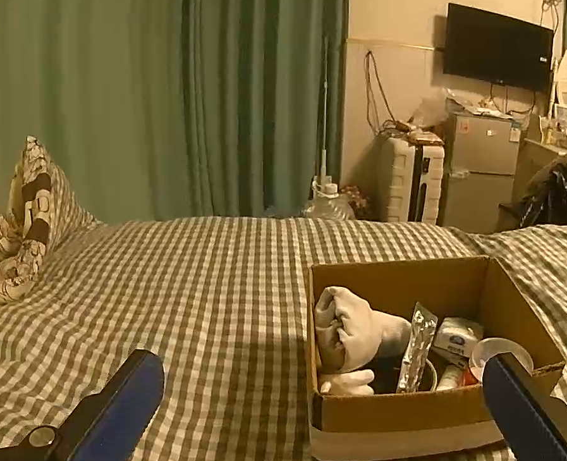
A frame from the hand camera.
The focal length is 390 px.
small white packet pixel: column 455, row 334
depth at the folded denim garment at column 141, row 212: Folded denim garment not visible
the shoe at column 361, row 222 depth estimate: No shoe in view
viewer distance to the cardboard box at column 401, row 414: 25.5 cm
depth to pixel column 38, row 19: 80.8 cm
